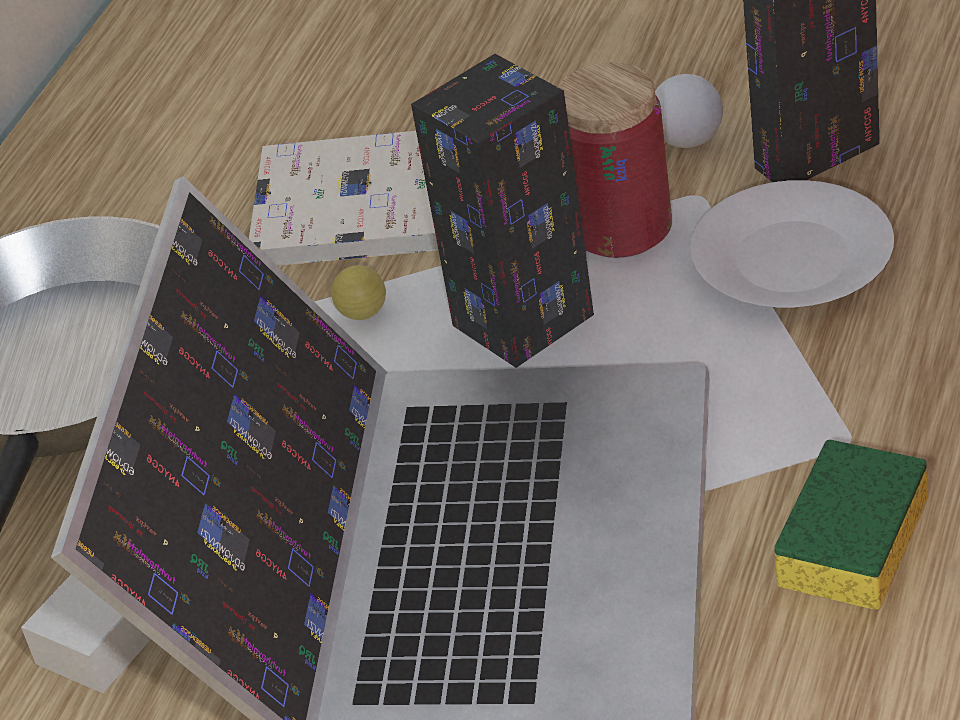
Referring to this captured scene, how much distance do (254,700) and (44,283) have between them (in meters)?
0.523

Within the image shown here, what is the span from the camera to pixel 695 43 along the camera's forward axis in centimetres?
188.3

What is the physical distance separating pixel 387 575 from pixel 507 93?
1.078 feet

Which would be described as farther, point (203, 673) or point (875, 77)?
point (875, 77)

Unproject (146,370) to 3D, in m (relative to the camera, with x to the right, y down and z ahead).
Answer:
(-0.202, 0.006, 1.387)

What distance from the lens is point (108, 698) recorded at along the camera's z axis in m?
1.430

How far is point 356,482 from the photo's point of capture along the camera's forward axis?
1.518 meters

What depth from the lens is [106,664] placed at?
1.427m

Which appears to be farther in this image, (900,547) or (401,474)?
(401,474)

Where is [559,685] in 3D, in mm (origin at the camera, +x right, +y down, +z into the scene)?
(48, 195, 1371)

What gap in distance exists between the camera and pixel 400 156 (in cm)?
179.1

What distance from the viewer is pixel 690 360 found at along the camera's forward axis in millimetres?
1591

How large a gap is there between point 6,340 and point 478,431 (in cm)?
39.1

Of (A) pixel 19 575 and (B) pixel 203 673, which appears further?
(A) pixel 19 575

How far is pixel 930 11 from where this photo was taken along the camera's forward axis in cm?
187.2

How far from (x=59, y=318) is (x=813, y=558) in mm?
631

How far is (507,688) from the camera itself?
1375 millimetres
